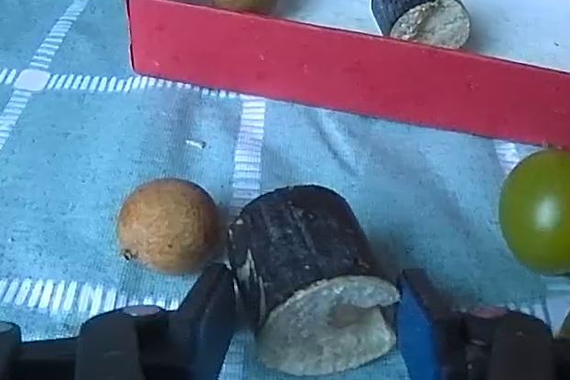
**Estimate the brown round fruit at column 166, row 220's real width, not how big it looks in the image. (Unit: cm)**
2.6 centimetres.

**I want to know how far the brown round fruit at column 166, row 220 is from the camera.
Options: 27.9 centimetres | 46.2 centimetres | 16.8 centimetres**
16.8 centimetres

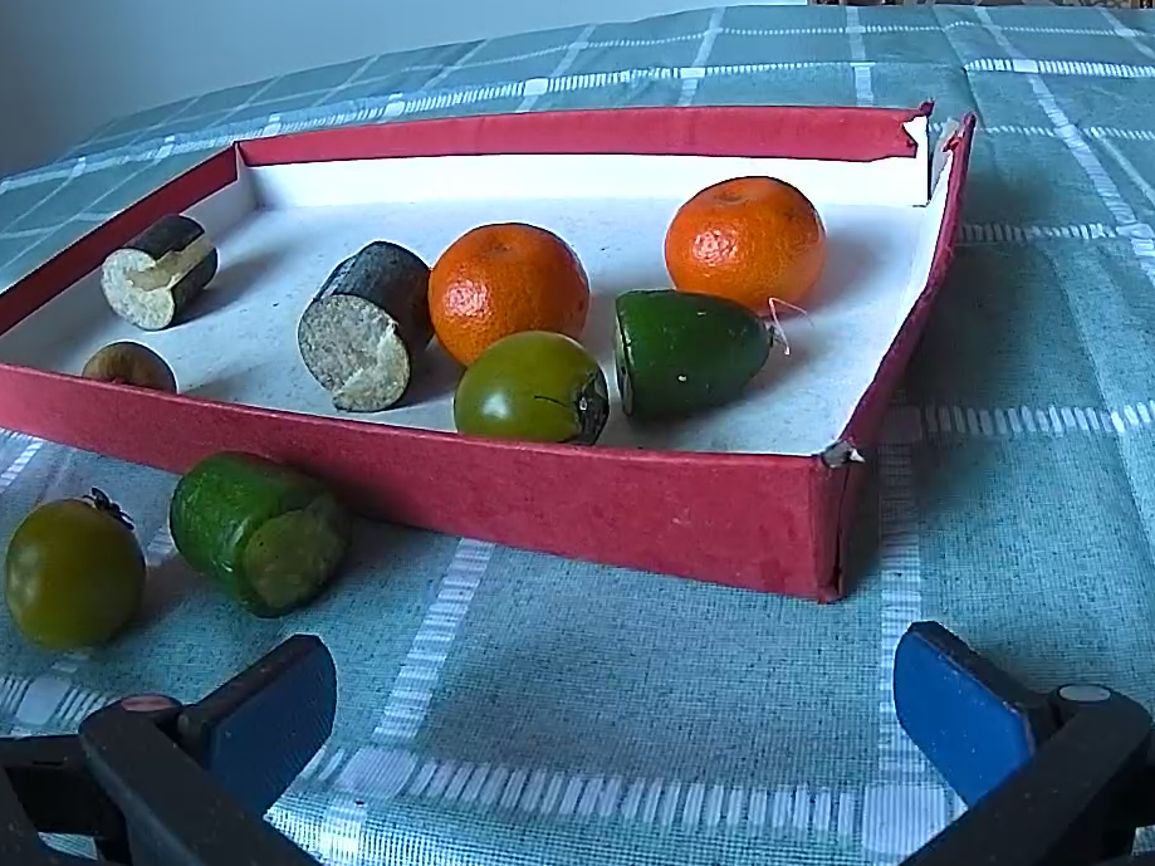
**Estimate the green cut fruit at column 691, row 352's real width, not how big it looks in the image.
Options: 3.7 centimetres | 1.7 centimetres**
3.7 centimetres

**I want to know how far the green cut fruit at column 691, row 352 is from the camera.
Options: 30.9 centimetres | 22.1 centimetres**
22.1 centimetres

